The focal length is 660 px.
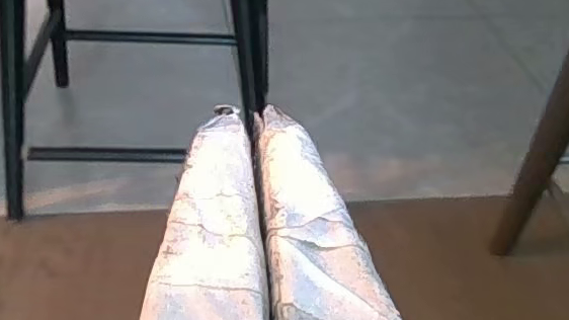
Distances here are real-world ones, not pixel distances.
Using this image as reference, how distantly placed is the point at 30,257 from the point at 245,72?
0.418 m

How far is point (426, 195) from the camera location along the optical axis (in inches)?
43.99

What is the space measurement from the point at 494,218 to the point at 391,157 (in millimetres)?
198

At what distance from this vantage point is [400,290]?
0.964 meters

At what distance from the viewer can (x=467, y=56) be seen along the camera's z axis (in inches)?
57.94

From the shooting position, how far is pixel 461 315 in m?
0.938

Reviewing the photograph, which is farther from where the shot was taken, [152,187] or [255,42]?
[152,187]

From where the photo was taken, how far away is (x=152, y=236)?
99.5cm

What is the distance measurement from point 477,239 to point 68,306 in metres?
0.621

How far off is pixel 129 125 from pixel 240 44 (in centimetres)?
42.0

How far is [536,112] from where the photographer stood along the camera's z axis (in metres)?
1.327

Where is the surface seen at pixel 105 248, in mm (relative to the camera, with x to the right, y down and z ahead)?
(-269, 133, 960)

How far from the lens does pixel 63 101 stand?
1.228 m

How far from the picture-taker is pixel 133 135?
1.172 m

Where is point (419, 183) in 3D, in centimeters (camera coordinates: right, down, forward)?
(22.1, 4.0, 113.8)

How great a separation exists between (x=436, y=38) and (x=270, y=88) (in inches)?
16.89

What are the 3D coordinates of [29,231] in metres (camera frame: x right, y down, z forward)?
(-0.393, 0.110, 0.970)

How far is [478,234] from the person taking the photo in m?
1.061

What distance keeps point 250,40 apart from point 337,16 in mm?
769
